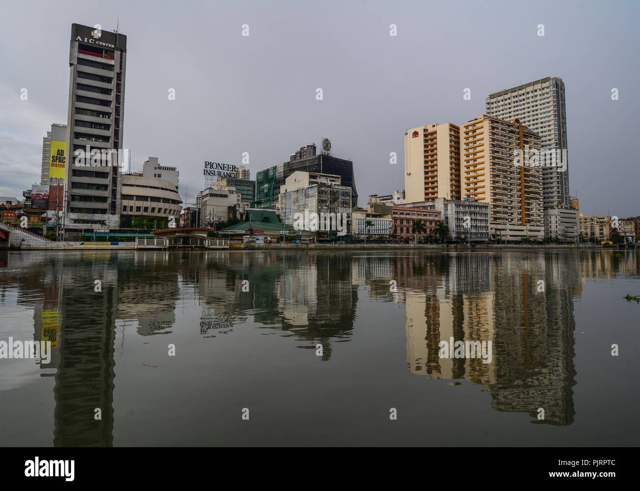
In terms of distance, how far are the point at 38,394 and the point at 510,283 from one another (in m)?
20.6

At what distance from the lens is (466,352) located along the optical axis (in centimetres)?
762

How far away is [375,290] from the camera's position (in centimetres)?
1769

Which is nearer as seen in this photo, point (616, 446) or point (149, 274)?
point (616, 446)

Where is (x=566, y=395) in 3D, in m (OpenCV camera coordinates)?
(3.68, 2.23, 5.52)

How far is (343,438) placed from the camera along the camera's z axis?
4.29m

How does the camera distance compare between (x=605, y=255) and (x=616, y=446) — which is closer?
(x=616, y=446)

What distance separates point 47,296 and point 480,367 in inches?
626

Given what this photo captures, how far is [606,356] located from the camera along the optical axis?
7328 millimetres

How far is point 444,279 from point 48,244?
3038 inches

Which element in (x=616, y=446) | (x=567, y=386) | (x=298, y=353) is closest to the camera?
(x=616, y=446)

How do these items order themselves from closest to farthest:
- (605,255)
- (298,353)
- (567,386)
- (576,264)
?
(567,386) → (298,353) → (576,264) → (605,255)

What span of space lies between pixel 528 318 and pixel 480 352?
4.45m

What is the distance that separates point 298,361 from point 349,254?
64572mm

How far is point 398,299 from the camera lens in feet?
48.2

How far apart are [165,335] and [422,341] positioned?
617 cm

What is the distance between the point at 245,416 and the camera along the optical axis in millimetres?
4805

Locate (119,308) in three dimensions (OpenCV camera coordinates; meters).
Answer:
(-6.65, 2.10, 12.30)

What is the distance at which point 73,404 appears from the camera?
5.20 metres

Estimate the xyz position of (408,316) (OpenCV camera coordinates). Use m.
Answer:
(2.72, 2.18, 11.32)

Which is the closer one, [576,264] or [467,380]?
[467,380]

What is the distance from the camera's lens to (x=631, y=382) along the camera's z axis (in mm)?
5961

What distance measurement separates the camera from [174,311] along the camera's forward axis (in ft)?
40.1
